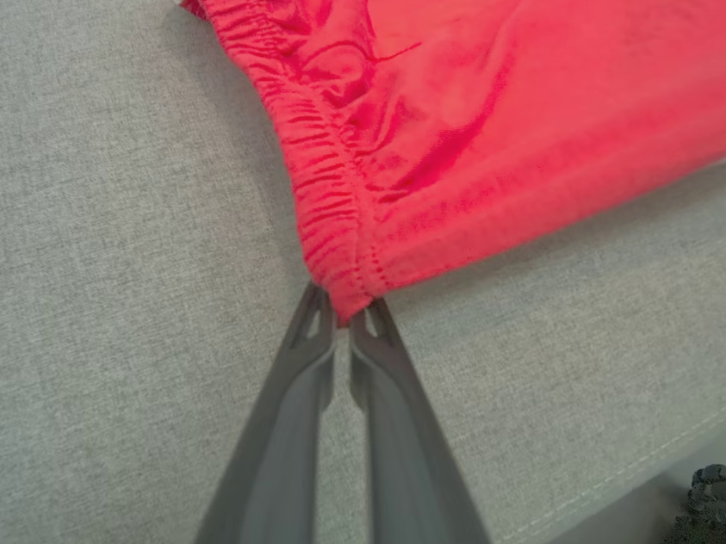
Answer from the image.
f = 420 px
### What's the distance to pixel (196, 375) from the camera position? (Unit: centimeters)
That's 14.4 centimeters.

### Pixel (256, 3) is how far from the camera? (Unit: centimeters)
That's 14.9 centimeters.

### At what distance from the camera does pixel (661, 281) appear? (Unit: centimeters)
Somewhere near 19.6 centimeters.

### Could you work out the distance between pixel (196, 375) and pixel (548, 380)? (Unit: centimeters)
~13.6 centimeters

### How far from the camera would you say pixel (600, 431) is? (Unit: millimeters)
179 millimeters, roughly.

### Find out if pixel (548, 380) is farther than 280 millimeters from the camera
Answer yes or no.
No

